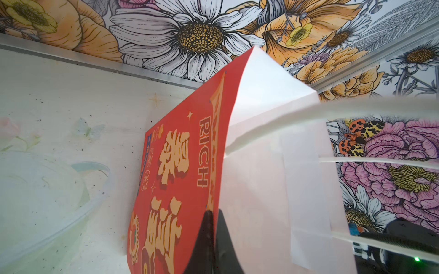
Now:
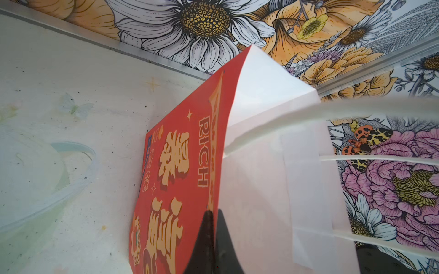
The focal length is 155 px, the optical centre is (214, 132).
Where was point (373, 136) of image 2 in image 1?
[366, 129]
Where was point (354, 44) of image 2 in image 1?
[340, 46]
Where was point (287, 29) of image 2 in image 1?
[276, 38]
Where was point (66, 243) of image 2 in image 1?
[91, 254]
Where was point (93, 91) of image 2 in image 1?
[104, 112]
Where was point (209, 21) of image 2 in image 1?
[204, 39]
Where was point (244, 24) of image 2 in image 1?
[236, 38]
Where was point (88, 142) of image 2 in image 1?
[102, 160]
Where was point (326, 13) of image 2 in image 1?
[310, 22]
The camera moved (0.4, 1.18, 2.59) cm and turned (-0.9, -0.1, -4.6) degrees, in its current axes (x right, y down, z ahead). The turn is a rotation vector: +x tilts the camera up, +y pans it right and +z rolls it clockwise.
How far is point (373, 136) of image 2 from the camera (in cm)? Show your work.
In image 1: (366, 129)
Lens distortion: small
Without the rotation = (366, 129) rotated by (0.9, 0.1, 4.6) degrees = (366, 139)
Shift in x = 366 − 373 = -7 px, too small to triangulate
Estimated depth ≈ 52.9 cm
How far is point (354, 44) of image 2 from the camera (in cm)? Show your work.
In image 1: (340, 46)
Lens distortion: small, but non-square pixels can throw off triangulation
Estimated depth ≈ 43.7 cm
